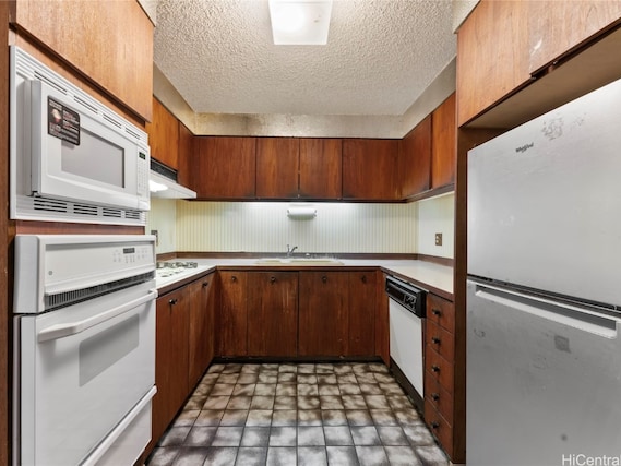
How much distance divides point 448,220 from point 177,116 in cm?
256

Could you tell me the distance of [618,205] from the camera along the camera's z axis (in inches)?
27.7

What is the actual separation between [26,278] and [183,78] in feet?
6.69

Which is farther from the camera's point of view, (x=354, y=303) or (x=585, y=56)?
(x=354, y=303)

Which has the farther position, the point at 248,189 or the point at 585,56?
the point at 248,189

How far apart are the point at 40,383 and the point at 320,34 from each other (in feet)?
6.40

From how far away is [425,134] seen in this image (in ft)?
7.90

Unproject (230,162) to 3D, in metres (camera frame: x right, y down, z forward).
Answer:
(-0.80, -0.71, 2.85)

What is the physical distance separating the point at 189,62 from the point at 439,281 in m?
2.27

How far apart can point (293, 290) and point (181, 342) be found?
42.3 inches

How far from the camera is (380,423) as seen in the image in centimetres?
180

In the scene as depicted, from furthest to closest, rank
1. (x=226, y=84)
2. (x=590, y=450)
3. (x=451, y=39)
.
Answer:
(x=226, y=84), (x=451, y=39), (x=590, y=450)

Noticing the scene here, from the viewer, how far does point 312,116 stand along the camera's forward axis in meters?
3.03

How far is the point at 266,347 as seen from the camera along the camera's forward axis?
8.56 ft

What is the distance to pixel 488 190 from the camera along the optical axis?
1.17m

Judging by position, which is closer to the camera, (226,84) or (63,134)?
(63,134)

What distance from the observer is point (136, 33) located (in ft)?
3.98

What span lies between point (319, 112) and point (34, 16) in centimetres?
241

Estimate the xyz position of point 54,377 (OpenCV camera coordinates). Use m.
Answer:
(-0.69, 0.39, 0.75)

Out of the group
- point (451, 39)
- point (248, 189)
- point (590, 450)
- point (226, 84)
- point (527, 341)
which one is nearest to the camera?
point (590, 450)

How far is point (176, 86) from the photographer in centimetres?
237

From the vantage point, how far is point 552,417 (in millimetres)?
867

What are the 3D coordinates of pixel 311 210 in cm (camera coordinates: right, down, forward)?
(0, -24, 303)
